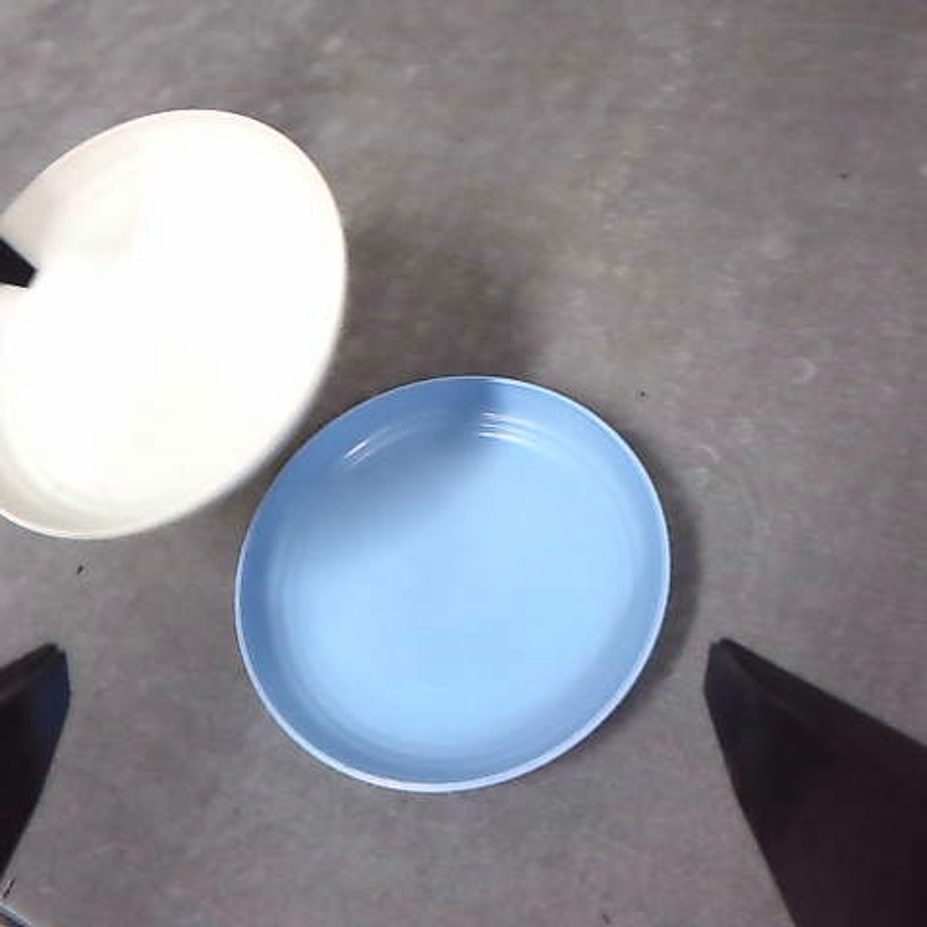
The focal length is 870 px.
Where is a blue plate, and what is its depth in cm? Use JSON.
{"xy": [452, 580], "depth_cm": 40.6}
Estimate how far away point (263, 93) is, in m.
0.639
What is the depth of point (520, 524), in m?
0.410
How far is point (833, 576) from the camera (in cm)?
36.4
